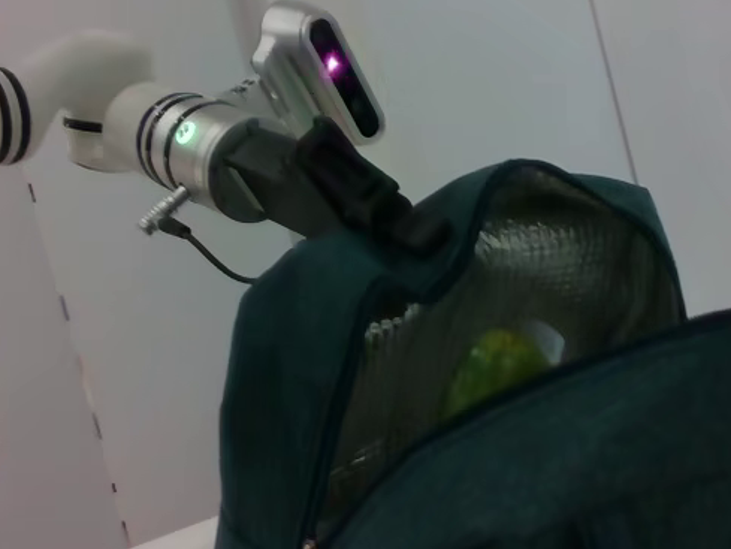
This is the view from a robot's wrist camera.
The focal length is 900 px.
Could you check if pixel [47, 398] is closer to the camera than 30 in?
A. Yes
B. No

B.

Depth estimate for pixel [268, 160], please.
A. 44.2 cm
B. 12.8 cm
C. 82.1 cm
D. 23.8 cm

A.

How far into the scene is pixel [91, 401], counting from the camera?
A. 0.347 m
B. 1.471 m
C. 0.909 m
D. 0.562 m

B.

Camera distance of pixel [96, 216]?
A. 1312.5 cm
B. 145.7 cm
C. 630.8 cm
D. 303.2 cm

B.

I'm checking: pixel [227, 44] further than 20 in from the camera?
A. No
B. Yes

B.

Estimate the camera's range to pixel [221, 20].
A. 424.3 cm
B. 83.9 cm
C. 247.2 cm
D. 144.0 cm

D.

